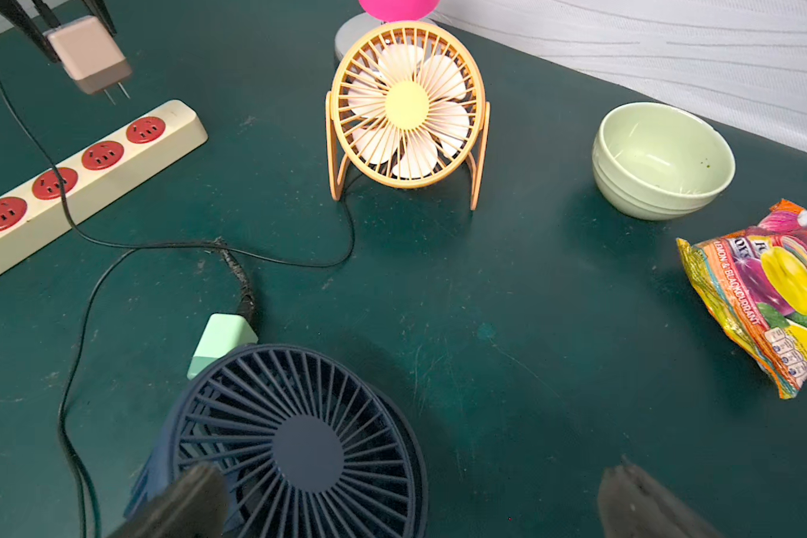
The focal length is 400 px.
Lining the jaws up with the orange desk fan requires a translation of zero centimetres left and five centimetres up.
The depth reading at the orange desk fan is thirty-five centimetres.
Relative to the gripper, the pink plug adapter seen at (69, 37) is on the left.
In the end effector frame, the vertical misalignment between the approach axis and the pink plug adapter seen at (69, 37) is ten centimetres up.
